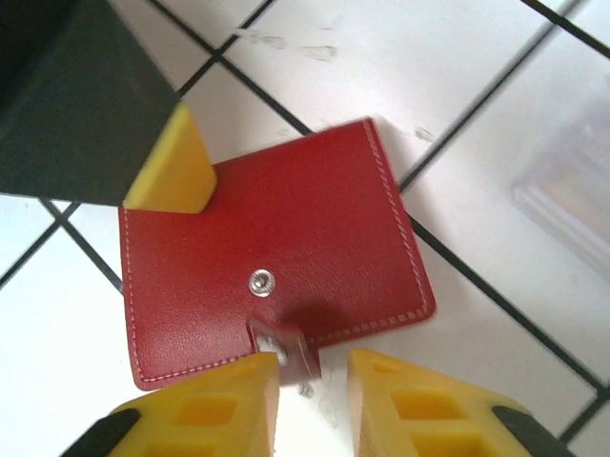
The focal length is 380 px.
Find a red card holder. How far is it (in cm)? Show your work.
Pixel: (315, 219)
Endpoints: (125, 308), (409, 219)
Span in the image = √((409 − 125)² + (308 − 219)²) = 298 px
Real span ≈ 10.5 cm
Depth = focal length × real span ÷ span in the image = 380 × 10.5 ÷ 298 = 13.4 cm
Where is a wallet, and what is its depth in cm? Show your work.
Pixel: (276, 228)
Endpoints: (124, 308), (409, 220)
Span in the image = √((409 − 124)² + (308 − 220)²) = 298 px
Real span ≈ 10.5 cm
Depth = focal length × real span ÷ span in the image = 380 × 10.5 ÷ 298 = 13.4 cm
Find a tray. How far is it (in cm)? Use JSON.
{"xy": [572, 190], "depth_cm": 13.7}
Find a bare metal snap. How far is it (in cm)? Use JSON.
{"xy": [262, 282], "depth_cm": 12.9}
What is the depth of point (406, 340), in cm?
13.9
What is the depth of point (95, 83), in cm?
9.0
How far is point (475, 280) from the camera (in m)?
0.14
